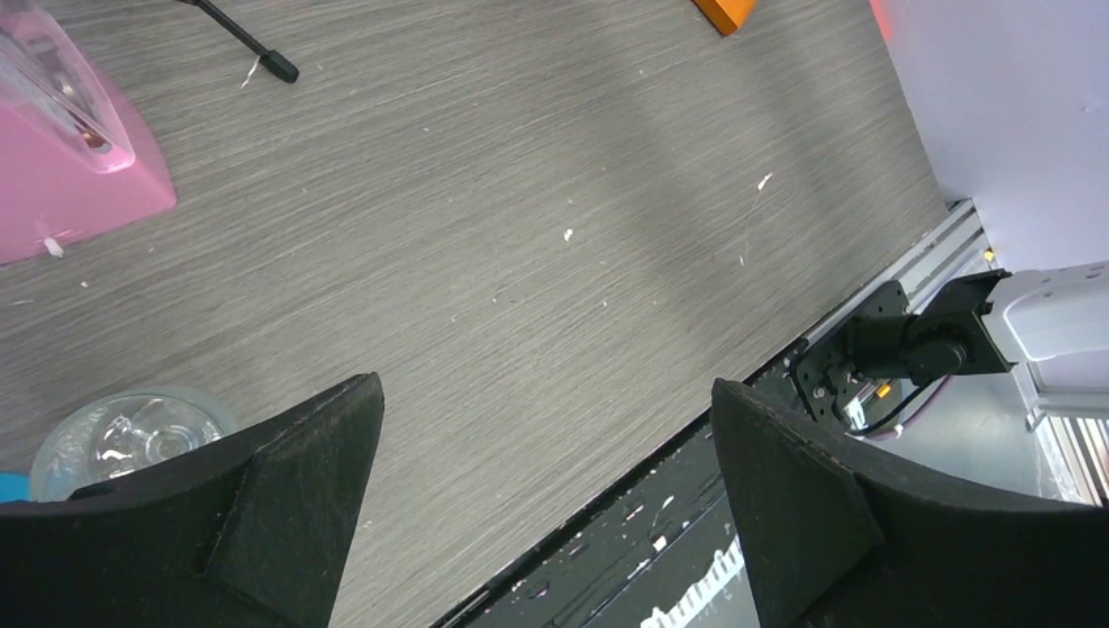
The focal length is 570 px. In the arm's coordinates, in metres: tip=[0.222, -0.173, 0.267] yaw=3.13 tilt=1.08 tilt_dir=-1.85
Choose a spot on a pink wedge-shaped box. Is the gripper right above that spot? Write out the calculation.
Pink wedge-shaped box: at (86, 182)
Spot straight below the gripper: (380, 392)
Offset right in the image: about -0.149 m
Offset up in the image: about 0.096 m
Image right, in the arm's axes = (cos(yaw), sin(yaw)) = (cos(3.13), sin(3.13)) = (-1.000, 0.012)
Image up, in the arm's axes = (-sin(yaw), cos(yaw)) = (-0.012, -1.000)
Move = offset right * image right + offset up * image up = -0.149 * (-1.000, 0.012) + 0.096 * (-0.012, -1.000) = (0.148, -0.098) m
Target = tip + move = (0.222, -0.173) + (0.148, -0.098) = (0.370, -0.271) m
Distance to move = sqrt(0.148^2 + (-0.098)^2) = 0.178 m
Lined up (within 0.02 m)? 0.178 >= 0.02, so no
